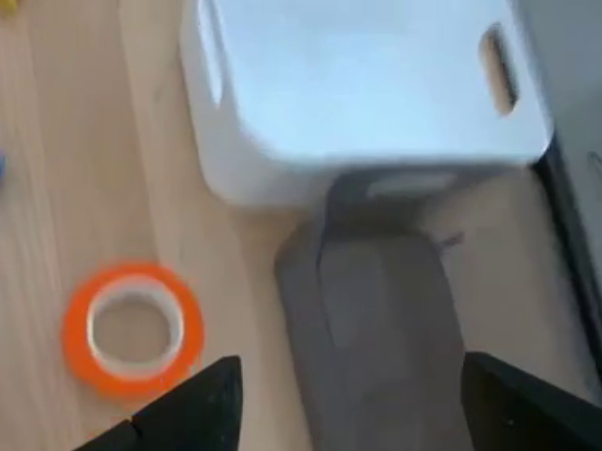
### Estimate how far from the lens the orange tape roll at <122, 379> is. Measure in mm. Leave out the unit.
223

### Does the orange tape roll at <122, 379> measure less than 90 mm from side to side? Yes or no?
Yes.

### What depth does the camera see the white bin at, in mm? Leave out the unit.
340

